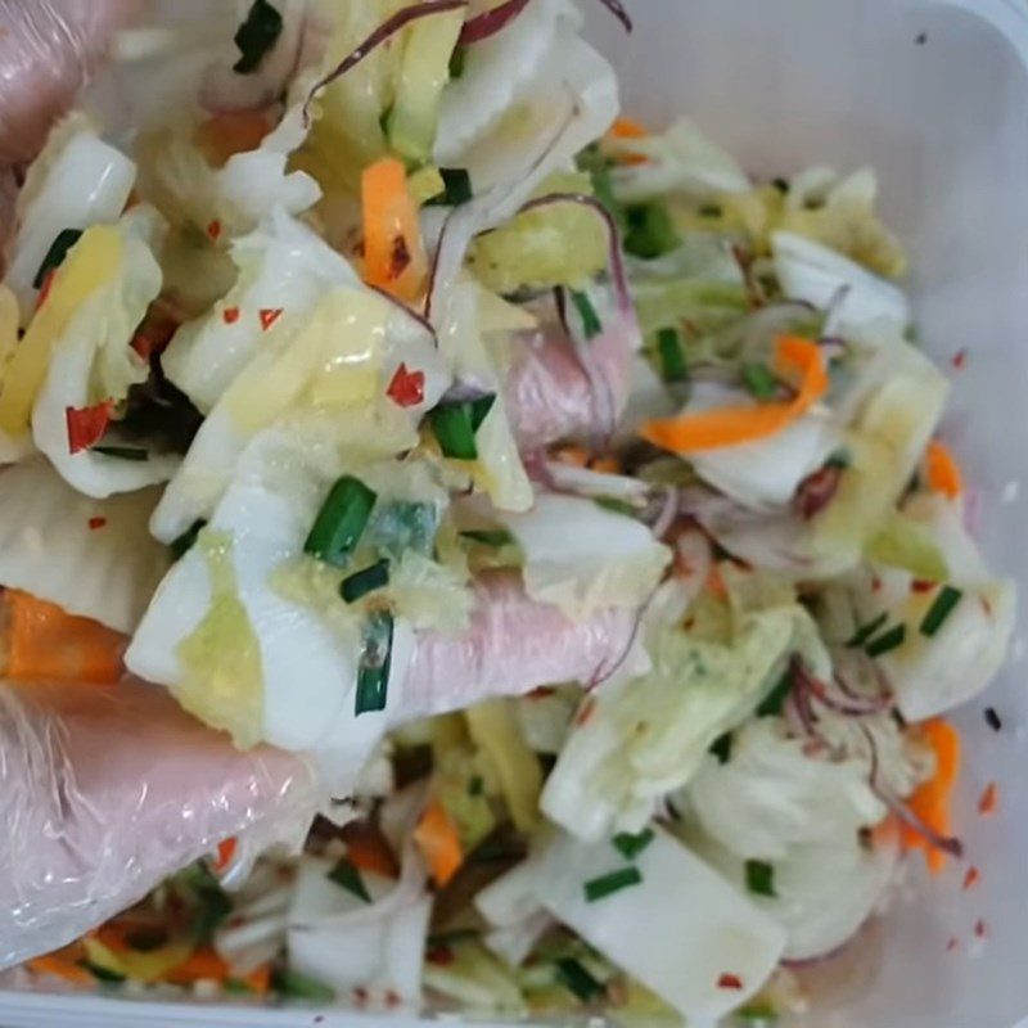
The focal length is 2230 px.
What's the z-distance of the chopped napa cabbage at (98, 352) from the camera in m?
0.266 metres
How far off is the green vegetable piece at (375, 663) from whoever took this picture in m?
0.280 metres
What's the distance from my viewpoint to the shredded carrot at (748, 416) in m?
0.350 metres
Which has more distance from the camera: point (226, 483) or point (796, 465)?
point (796, 465)
